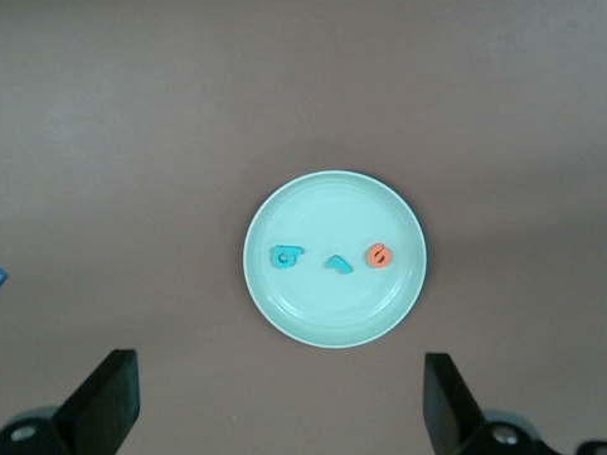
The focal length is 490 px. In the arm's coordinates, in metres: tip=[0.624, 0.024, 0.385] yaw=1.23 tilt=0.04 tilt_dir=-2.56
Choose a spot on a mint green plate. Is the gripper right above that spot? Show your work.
Mint green plate: pixel (330, 214)
Where the gripper would land: (317, 208)
Gap right in the image ≈ 0.015 m
Gap up in the image ≈ -0.007 m
Image right, in the arm's axes = (cos(yaw), sin(yaw)) = (cos(1.23), sin(1.23)) = (0.334, 0.942)
Image up, in the arm's axes = (-sin(yaw), cos(yaw)) = (-0.942, 0.334)
Move = gap right × image right + gap up × image up = 0.015 × (0.334, 0.942) + (-0.007) × (-0.942, 0.334) = (0.012, 0.012) m
Goal = tip + move = (0.624, 0.024) + (0.012, 0.012) = (0.636, 0.036) m
Distance to move = √(0.012² + 0.012²) = 0.017 m
Lined up (within 0.02 m)? 0.017 < 0.02, so yes
